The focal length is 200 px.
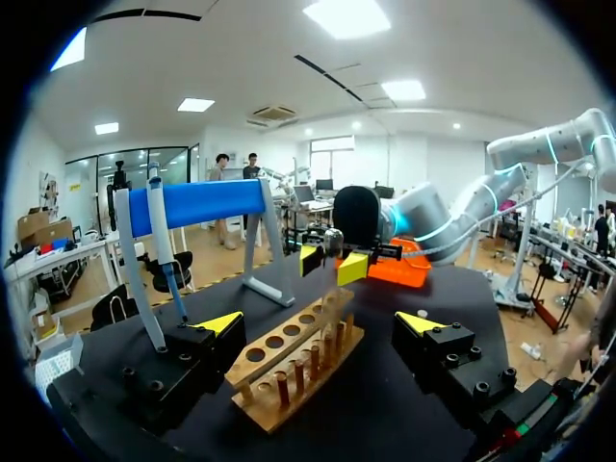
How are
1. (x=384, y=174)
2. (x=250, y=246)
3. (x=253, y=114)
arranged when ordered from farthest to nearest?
1. (x=384, y=174)
2. (x=253, y=114)
3. (x=250, y=246)

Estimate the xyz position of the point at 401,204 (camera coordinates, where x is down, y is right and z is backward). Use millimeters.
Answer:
(-74, 169, -386)

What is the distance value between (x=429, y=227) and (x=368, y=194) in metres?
0.181

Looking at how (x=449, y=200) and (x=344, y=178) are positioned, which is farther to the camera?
(x=344, y=178)

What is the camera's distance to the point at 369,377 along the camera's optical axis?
0.809 ft

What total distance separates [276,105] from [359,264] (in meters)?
4.152

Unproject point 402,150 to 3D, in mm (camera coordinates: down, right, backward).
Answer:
(-2309, 2156, -4537)

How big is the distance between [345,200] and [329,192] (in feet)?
19.321

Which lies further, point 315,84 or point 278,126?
point 278,126

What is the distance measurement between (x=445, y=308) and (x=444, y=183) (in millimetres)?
4951

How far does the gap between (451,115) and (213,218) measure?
429.7 centimetres

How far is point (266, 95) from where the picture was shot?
109.52 inches

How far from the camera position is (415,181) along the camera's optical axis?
456.1cm

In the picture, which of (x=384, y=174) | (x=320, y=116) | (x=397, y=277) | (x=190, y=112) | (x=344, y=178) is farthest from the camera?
(x=344, y=178)

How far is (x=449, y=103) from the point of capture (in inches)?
93.19

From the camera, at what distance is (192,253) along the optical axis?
2.879m

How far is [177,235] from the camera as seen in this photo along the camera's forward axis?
394.1cm

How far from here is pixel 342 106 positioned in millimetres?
3394

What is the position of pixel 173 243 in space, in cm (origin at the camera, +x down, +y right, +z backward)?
(2.1, -161.2, -187.3)

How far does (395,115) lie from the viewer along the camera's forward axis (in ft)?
11.264

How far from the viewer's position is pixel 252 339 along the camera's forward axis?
322 mm

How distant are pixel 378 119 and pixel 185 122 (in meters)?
4.340
